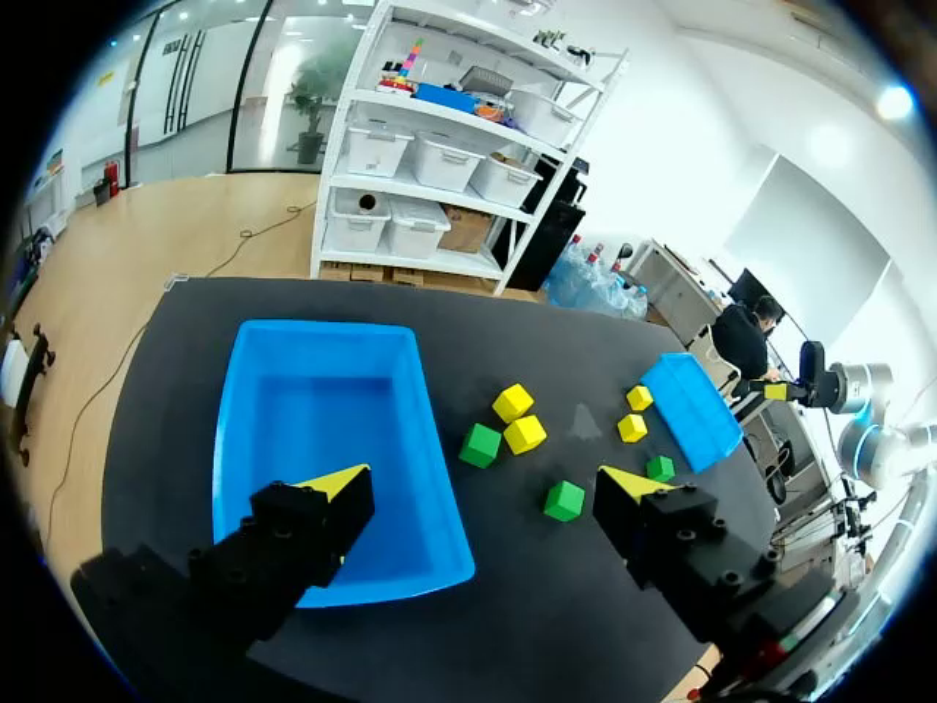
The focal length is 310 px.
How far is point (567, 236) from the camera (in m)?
1.808
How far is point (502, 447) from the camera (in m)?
0.329
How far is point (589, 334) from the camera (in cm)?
57.5
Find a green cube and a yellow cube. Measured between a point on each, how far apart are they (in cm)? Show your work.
Green cube: at (564, 498), depth ~ 27.9 cm
Yellow cube: at (524, 432), depth ~ 31.9 cm
Difference across the image ~ 7.2 cm
Depth difference = 31.9 - 27.9 = 4.0 cm
Straight-line distance = sqrt(difference across the image**2 + depth difference**2) = sqrt(7.2**2 + 4.0**2) = 8.2 cm
